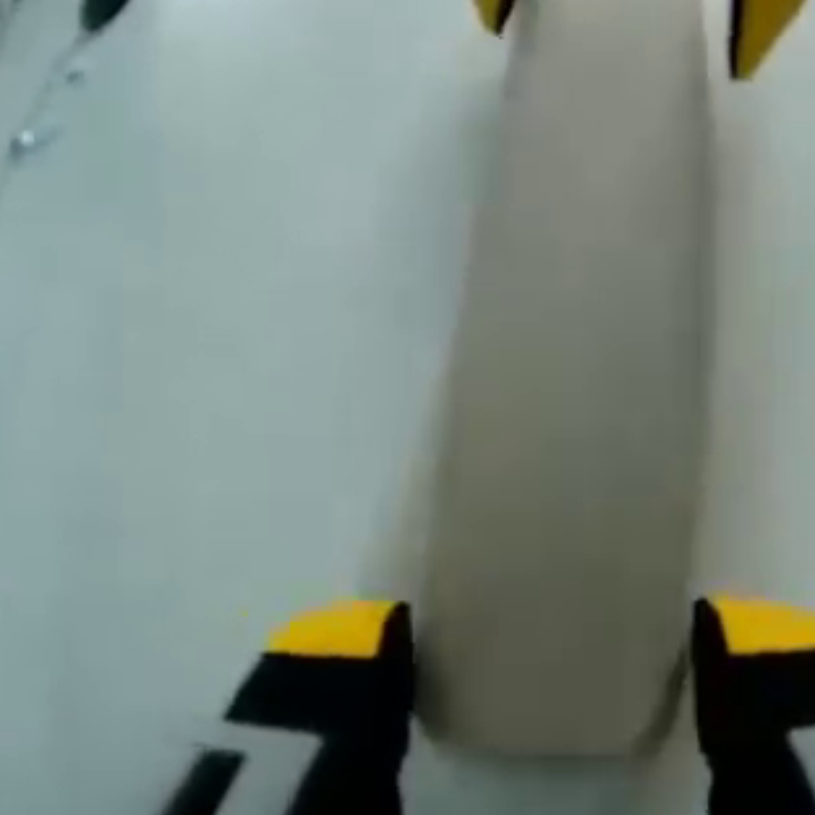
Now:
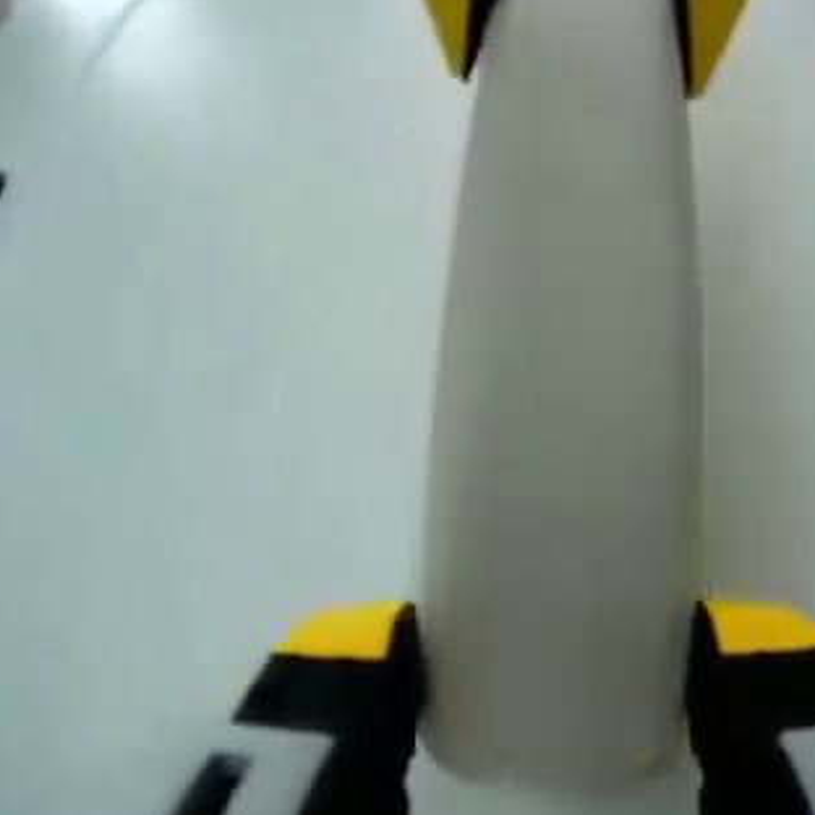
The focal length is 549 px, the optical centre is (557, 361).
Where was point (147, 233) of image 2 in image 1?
[396, 49]
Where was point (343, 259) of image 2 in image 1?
hidden
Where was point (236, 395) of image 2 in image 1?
hidden
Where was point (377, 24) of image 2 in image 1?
out of view
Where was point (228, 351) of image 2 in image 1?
hidden
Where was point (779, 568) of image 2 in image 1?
out of view
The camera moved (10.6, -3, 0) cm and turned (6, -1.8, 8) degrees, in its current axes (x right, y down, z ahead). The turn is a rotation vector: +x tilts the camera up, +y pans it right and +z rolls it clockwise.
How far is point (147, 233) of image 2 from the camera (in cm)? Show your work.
Same point in image 1: (396, 49)
Lens distortion: too large to triangulate
Estimated depth: about 17.7 cm
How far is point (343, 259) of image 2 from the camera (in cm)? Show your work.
Same point in image 1: hidden, so can't triangulate
Estimated depth: about 16.6 cm
